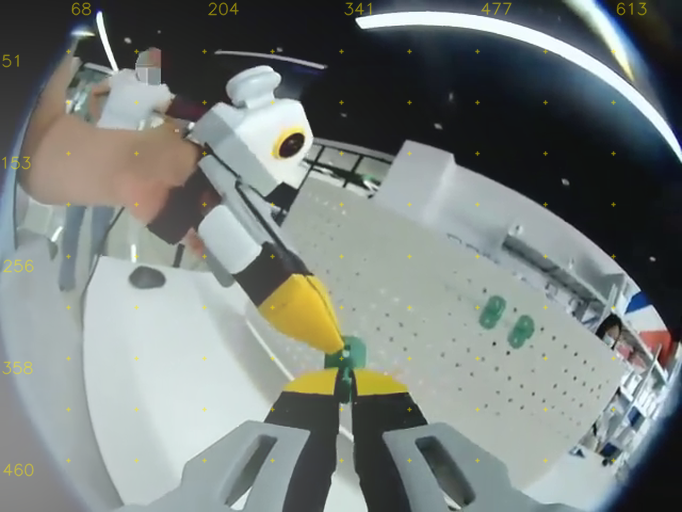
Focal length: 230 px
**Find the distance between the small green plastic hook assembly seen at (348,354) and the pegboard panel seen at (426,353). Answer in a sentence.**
I'd say 0.208 meters.

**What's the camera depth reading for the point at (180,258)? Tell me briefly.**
Around 0.800 meters.

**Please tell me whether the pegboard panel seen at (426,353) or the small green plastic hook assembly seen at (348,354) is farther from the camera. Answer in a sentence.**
I'd go with the pegboard panel.

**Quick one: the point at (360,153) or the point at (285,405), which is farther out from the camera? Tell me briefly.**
Probably the point at (360,153).

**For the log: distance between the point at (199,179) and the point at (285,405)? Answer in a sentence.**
They're about 0.128 meters apart.

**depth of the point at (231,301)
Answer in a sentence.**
That's 0.543 meters.

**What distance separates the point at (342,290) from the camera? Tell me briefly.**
About 0.368 meters.

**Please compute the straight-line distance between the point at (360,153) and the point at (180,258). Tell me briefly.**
About 3.757 meters, straight-line.

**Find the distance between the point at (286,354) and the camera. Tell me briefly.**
Roughly 0.416 meters from the viewpoint.

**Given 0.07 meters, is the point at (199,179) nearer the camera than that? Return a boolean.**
false

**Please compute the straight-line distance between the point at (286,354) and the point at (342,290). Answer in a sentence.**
My estimate is 0.185 meters.

